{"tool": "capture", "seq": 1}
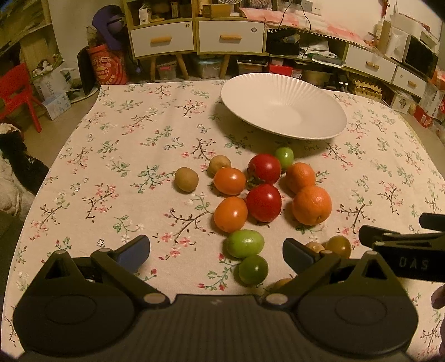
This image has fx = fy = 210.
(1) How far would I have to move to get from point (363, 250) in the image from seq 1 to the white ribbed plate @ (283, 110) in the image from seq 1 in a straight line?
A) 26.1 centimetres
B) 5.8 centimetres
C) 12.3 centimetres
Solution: A
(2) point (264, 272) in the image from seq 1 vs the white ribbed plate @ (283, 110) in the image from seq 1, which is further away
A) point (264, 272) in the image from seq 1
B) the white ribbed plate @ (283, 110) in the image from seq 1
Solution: B
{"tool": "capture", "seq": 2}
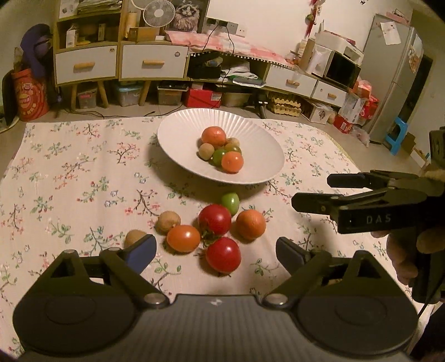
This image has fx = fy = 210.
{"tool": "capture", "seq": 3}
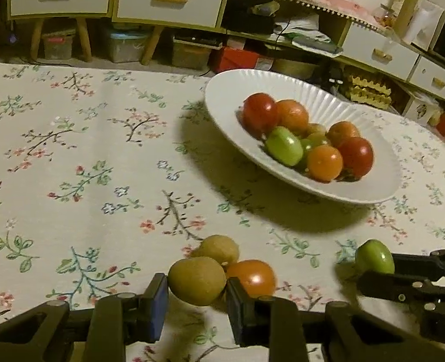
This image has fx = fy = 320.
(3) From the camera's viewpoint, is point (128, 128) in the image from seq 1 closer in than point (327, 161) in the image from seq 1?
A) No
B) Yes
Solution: A
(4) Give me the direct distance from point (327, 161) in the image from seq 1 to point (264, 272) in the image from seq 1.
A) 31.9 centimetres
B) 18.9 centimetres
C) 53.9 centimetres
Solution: B
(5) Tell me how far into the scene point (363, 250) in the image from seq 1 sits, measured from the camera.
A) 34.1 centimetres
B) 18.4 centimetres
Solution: B
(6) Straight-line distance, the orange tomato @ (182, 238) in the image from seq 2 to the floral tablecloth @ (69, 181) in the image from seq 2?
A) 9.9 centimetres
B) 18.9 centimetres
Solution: B
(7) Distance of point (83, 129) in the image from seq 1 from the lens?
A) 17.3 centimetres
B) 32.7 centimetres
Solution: B
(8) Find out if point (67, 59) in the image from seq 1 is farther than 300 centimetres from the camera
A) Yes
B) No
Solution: B
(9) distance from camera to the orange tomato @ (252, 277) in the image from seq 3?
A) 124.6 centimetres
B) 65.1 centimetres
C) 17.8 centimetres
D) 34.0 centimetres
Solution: C
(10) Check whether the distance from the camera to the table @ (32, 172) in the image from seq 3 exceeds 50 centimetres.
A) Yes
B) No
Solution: B
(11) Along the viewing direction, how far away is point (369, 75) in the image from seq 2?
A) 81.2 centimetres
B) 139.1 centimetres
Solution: B
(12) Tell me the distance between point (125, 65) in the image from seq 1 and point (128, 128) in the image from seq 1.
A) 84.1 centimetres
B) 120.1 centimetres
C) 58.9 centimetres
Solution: B
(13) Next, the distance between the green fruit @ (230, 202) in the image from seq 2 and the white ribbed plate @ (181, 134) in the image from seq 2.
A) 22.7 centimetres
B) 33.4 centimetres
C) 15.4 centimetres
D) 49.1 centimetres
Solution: C
